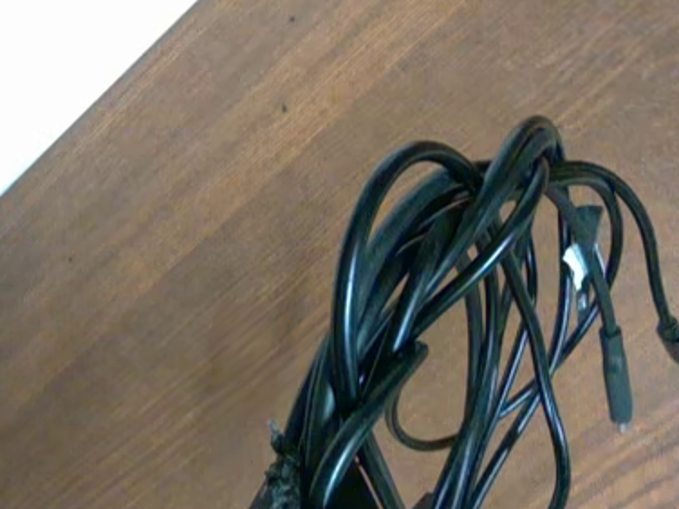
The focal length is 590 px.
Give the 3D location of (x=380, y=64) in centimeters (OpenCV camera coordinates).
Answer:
(2.4, -11.5, 36.2)

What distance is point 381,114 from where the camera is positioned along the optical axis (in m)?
0.35

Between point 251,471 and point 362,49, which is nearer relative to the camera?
point 251,471

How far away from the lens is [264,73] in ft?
1.27

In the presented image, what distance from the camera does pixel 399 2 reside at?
1.201ft

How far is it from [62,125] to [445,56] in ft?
0.91

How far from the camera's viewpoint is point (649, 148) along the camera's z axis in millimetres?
302

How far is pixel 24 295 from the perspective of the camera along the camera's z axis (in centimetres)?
41.3

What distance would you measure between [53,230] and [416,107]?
26.8 cm

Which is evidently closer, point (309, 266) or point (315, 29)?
point (309, 266)

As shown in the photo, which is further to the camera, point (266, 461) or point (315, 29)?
point (315, 29)

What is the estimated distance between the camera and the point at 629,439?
27.7 centimetres

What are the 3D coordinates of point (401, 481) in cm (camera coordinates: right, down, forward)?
(3.3, 12.0, 30.5)

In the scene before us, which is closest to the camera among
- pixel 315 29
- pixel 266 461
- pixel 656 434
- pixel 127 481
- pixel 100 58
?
pixel 656 434

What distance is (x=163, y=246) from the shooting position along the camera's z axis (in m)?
0.38

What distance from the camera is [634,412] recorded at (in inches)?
10.93

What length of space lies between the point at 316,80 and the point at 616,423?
0.26 metres

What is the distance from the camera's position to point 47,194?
42.5 centimetres

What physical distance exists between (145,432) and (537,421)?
0.23 m

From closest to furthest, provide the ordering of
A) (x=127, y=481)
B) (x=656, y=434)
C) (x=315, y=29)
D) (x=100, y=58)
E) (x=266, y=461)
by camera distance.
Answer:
(x=656, y=434) < (x=266, y=461) < (x=127, y=481) < (x=315, y=29) < (x=100, y=58)

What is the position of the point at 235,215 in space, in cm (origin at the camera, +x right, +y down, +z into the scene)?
(-6.6, -2.4, 37.1)

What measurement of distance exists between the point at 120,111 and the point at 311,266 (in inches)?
7.56

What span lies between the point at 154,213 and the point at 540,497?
0.943 ft
